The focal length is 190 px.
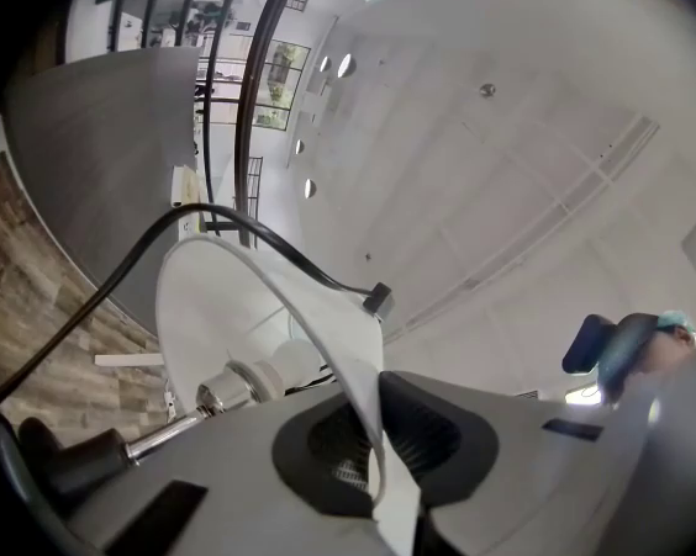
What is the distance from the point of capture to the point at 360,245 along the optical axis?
4513mm

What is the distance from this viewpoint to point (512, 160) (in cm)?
155.2

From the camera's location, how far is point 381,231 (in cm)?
388.4

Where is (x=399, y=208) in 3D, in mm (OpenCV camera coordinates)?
(975, -1349, 3397)

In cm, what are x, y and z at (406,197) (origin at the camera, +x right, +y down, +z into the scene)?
(107.5, -151.3, 321.8)

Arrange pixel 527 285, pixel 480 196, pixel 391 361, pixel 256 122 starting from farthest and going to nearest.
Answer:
1. pixel 256 122
2. pixel 391 361
3. pixel 480 196
4. pixel 527 285

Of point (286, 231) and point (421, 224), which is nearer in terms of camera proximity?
point (421, 224)

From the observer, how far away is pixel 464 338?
2334 millimetres

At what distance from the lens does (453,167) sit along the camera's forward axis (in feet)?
7.589

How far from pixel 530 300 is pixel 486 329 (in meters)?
0.699

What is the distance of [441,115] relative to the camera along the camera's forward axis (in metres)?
2.262

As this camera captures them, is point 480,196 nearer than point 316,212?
Yes

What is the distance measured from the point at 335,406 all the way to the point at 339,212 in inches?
210.19

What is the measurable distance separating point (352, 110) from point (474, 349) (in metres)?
6.181

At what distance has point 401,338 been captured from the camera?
11.683ft

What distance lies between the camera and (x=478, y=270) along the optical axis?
2129mm

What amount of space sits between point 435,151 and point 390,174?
104.7 centimetres
